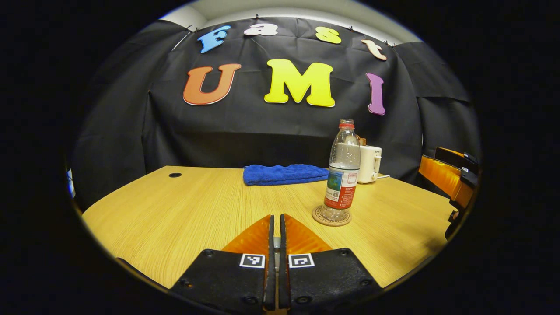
(1) How far back is the blue towel at (285, 174) relative to the round coaster at (332, 223), as seen by the camera? Roughly is fine.
Solution: 25 cm.
(2) Depth of the white toaster at (370, 163) from the viewer? Roughly is fine.
Solution: 43 cm.
(3) Along the viewing direction, how far away is the wooden table at (183, 210)? Roughly is fine.
Solution: 24 cm.
